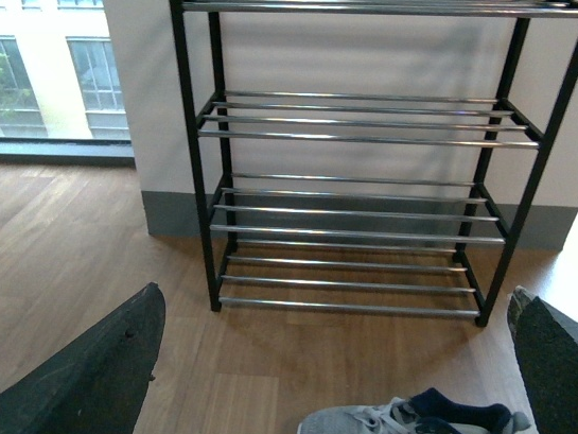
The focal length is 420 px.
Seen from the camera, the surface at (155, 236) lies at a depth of 0.976 m.
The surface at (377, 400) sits 0.631 m from the camera.
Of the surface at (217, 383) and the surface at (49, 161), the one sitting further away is the surface at (49, 161).
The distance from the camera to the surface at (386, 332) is 0.738 m.
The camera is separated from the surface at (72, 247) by 0.940 m.
